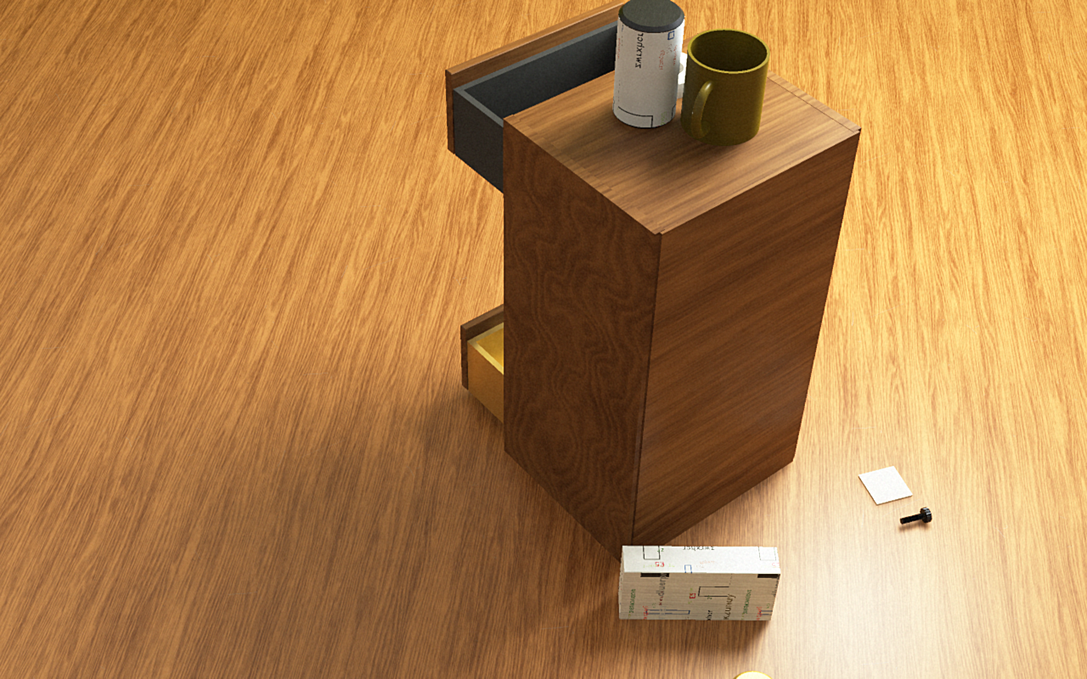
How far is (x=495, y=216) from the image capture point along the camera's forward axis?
2224mm

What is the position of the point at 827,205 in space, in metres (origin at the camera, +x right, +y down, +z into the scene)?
(0.304, -0.143, 1.561)

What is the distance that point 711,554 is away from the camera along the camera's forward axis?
1.648 metres

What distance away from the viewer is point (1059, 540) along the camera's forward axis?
178.7cm

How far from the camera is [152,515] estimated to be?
1.790 meters

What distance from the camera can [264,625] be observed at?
1.675 metres

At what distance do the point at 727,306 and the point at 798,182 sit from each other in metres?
0.151

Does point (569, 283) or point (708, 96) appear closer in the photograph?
point (708, 96)

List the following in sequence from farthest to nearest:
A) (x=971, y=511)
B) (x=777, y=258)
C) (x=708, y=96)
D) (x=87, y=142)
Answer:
(x=87, y=142) > (x=971, y=511) > (x=777, y=258) > (x=708, y=96)

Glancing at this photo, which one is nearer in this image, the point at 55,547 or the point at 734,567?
the point at 734,567

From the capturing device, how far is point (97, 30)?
8.470 feet

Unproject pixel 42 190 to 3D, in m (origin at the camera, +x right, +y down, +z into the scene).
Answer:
(-0.772, -0.230, 2.250)

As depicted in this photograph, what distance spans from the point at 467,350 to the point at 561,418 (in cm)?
22.8

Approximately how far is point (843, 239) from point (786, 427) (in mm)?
495

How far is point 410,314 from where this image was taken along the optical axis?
2061mm

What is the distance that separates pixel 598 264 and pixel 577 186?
86 mm

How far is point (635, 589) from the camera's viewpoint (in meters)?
1.651
